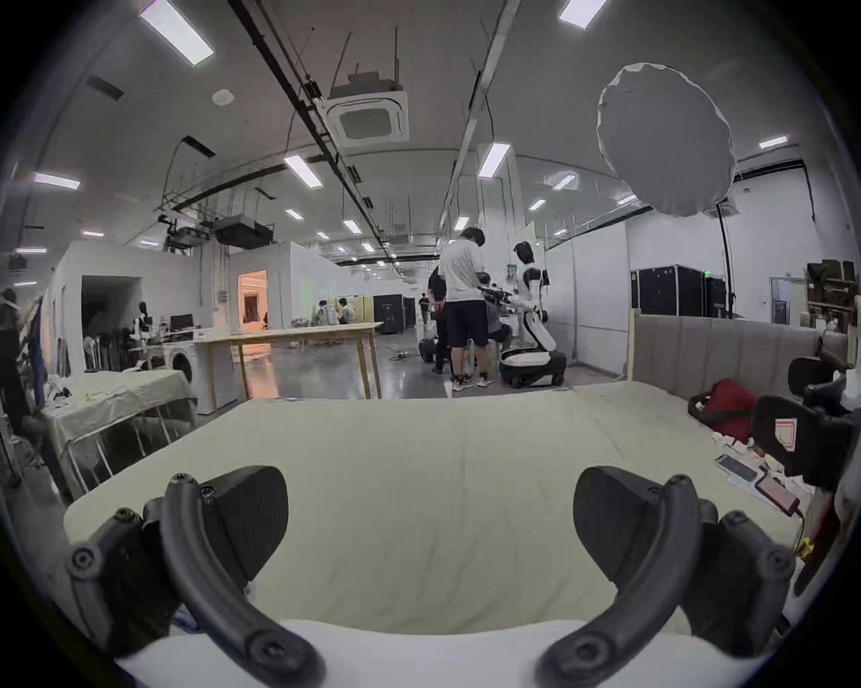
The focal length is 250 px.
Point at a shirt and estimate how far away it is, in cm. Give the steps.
Position in the image: (462, 259)
Endpoints: (439, 271), (484, 268)
Span in the image = sqrt((484 - 439)**2 + (271 - 268)**2) = 45 px
True span ~ 46.6 cm
Depth = focal length * true span / span in the image = 250 * 46.6 / 45 = 258.9 cm
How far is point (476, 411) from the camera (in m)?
0.945
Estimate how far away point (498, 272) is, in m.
5.735
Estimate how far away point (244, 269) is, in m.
6.065
